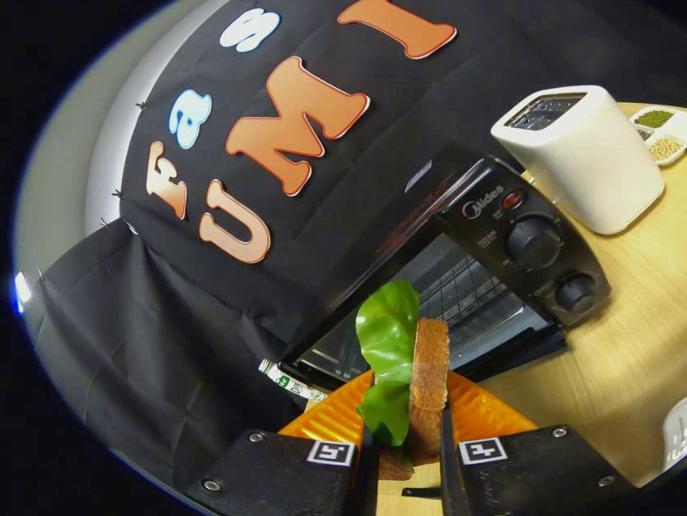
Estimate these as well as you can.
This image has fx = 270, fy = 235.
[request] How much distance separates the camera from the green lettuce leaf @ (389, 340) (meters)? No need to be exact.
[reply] 0.13
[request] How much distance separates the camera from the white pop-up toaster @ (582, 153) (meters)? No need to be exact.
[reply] 0.15
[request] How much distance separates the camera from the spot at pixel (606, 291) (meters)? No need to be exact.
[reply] 0.14
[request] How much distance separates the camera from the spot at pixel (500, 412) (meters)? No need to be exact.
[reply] 0.08
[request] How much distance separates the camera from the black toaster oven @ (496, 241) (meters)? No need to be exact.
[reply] 0.15
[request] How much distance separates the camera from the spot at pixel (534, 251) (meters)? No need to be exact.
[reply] 0.14
